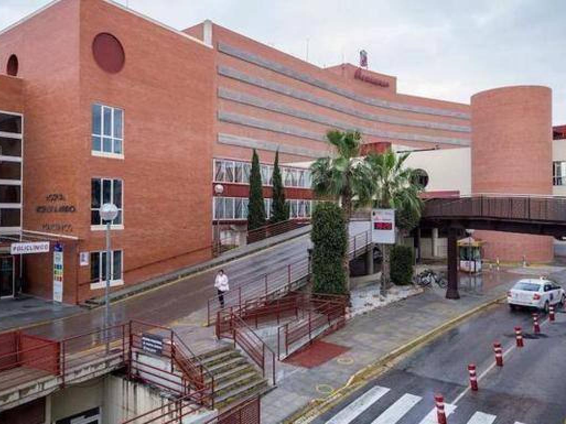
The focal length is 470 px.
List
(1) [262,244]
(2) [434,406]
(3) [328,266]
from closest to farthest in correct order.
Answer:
1. (2) [434,406]
2. (3) [328,266]
3. (1) [262,244]

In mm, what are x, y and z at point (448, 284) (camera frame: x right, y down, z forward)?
(9900, 4360, 28438)

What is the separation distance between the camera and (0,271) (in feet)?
83.6

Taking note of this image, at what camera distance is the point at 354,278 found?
31.5 metres

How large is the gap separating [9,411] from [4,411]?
0.18 metres

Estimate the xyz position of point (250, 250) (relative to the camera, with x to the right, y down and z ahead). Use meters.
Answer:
(-2.36, 2.77, 34.21)

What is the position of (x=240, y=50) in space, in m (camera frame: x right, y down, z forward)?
(-4.84, -18.35, 53.83)

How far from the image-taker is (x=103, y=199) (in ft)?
82.9

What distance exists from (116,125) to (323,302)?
49.0 ft

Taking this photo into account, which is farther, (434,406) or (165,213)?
(165,213)

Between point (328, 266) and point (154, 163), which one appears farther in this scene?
point (154, 163)

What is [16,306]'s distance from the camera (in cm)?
2311

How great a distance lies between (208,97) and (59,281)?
50.1 ft

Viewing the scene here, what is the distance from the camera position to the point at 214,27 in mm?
50726

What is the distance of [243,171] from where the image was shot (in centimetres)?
4085

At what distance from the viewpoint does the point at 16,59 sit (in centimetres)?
2834

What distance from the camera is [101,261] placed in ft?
81.4

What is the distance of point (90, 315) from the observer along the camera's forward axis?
70.9 ft

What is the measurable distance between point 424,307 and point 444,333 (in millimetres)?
4396

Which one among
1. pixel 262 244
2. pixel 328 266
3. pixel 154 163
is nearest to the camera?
pixel 328 266

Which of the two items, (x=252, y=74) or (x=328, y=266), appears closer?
(x=328, y=266)

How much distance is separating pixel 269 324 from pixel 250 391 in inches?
232

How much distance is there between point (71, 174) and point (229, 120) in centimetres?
2955
